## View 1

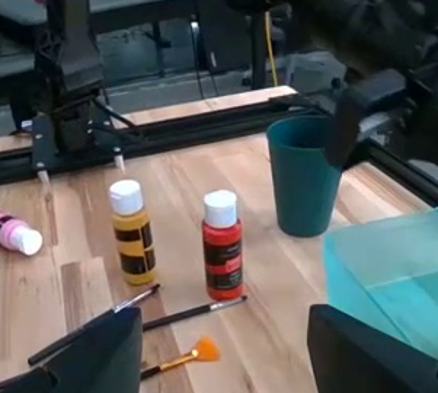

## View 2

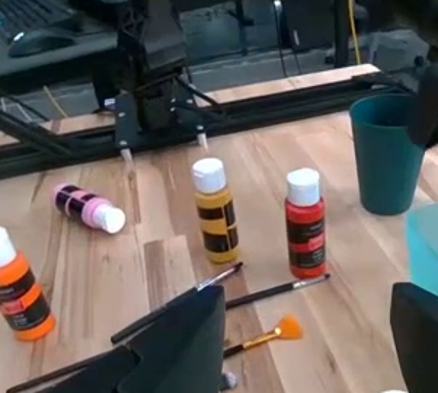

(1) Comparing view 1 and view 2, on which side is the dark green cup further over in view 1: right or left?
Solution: left
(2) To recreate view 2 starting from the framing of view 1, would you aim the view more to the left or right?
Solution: left
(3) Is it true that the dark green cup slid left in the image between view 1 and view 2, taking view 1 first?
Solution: no
